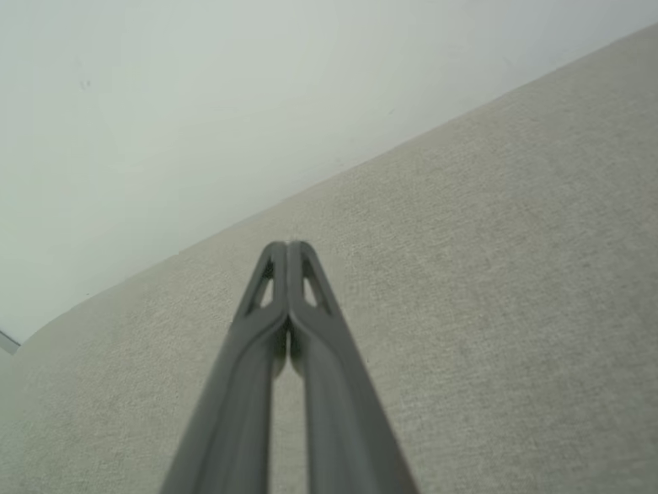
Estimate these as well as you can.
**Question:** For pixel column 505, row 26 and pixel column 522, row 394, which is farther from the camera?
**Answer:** pixel column 505, row 26

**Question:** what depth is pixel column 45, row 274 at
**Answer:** 0.848 meters

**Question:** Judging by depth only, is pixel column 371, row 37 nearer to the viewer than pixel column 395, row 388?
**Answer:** nope

